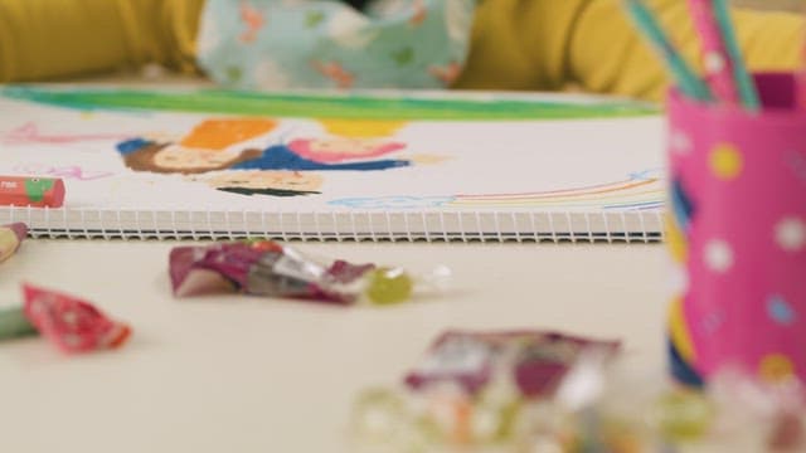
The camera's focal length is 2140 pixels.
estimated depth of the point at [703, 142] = 0.647 m
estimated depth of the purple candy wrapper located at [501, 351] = 0.685 m
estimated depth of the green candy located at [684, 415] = 0.638 m
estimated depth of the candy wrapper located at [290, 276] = 0.781 m
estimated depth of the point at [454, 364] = 0.680 m
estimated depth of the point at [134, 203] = 0.881 m
